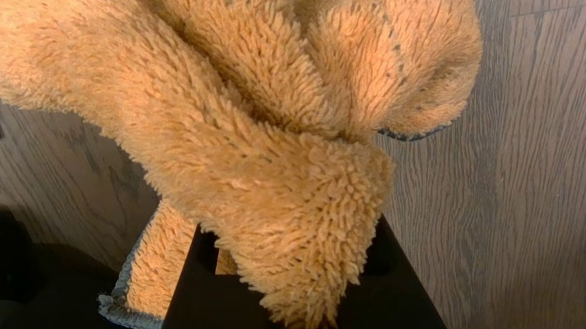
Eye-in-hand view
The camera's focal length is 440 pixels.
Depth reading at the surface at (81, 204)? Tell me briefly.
48.9cm, roughly.
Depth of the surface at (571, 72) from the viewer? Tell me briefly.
Roughly 46.1cm.
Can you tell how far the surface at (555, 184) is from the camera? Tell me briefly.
Roughly 52.1cm from the viewpoint.
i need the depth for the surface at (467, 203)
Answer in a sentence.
Its depth is about 52.8cm.
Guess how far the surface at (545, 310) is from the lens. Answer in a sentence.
The depth is 60.7cm.
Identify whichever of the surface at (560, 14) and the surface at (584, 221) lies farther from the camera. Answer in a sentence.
It's the surface at (584, 221).
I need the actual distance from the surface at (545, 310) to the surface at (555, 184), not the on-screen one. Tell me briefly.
19.0cm
